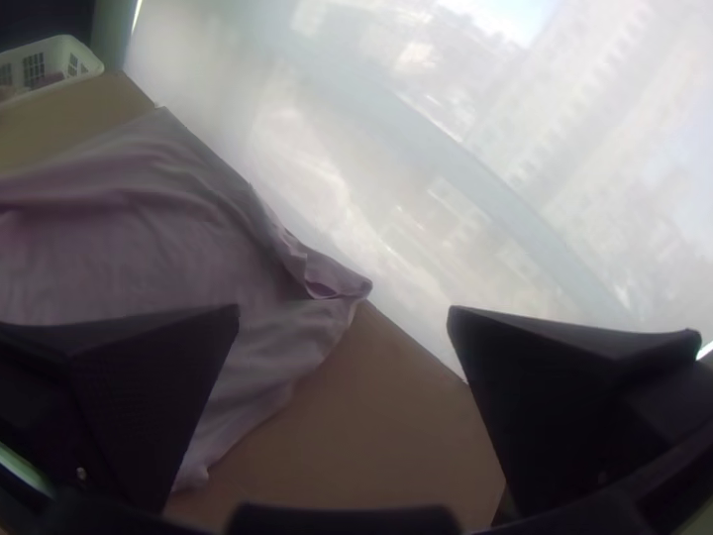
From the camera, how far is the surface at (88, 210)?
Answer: Somewhere near 0.397 m.
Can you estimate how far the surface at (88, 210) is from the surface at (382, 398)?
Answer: I get 0.524 m.
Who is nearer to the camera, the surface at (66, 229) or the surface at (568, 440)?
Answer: Closer: the surface at (568, 440)
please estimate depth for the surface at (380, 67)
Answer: About 0.544 m from the camera.
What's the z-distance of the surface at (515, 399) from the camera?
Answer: 0.072 m from the camera.
